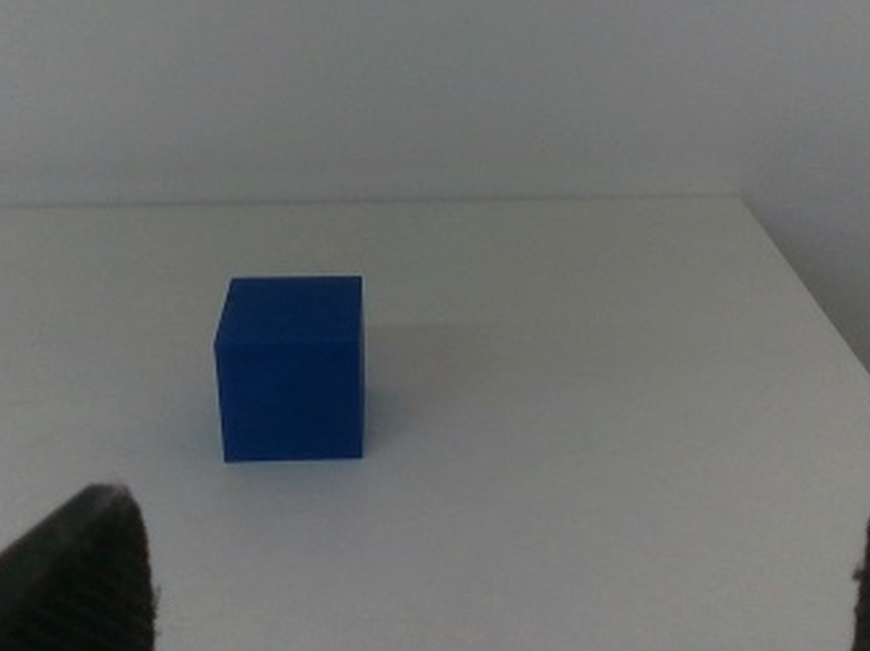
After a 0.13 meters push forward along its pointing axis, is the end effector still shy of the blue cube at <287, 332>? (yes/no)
Yes
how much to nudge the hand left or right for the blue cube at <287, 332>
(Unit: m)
0.062 meters left
